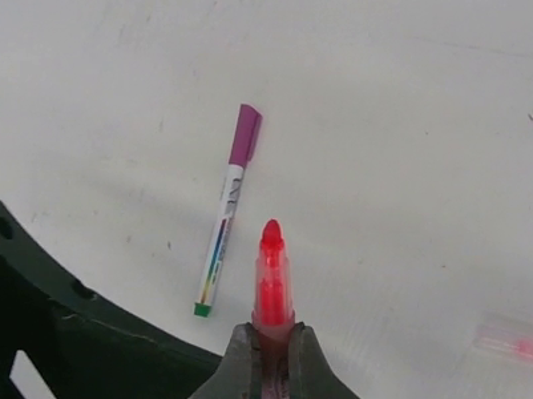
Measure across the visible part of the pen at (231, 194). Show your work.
Physical span ≈ 13.9 cm
Edges: (204, 316), (252, 107)
Apparent span = √((252 − 204)² + (316 − 107)²) = 214 px
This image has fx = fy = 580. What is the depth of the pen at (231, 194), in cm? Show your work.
Depth = focal length × physical span / apparent span = 580 × 13.9 / 214 = 37.7 cm
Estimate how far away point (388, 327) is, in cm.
31.9
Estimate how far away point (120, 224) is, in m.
0.410
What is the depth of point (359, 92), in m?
0.356
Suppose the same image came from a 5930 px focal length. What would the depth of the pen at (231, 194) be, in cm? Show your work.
Depth = focal length × physical span / apparent span = 5930 × 13.9 / 214 = 385.2 cm
